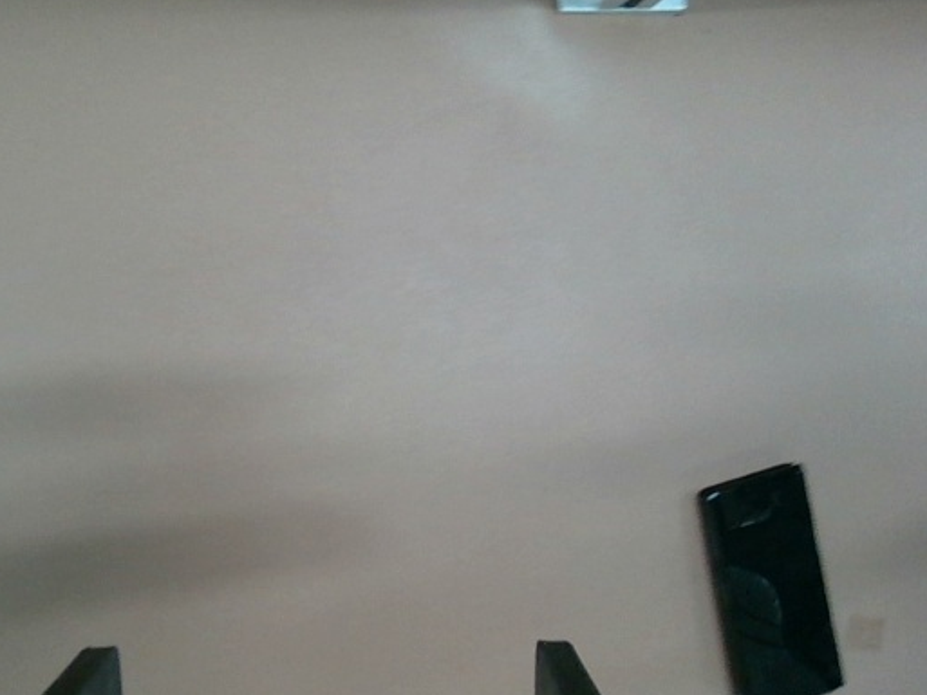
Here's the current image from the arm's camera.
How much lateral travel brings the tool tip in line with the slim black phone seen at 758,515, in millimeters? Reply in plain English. To be in line with the slim black phone seen at 758,515, the fingertips should slide 257 millimeters to the right.
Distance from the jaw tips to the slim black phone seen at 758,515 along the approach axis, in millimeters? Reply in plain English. Looking down the gripper's axis, the fingertips are behind the slim black phone seen at 758,515 by 283 millimeters.
